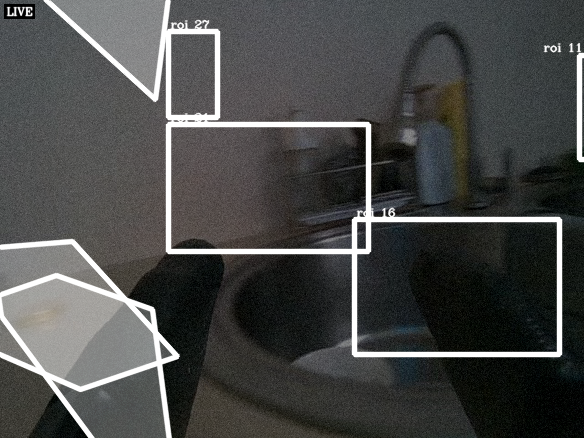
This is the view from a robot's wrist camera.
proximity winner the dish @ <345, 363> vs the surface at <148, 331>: The surface at <148, 331>
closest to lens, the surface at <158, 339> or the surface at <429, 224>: The surface at <158, 339>
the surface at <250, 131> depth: 585 millimetres
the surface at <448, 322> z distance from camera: 84 millimetres
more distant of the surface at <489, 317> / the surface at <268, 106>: The surface at <268, 106>
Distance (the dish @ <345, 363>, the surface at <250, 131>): 364 millimetres
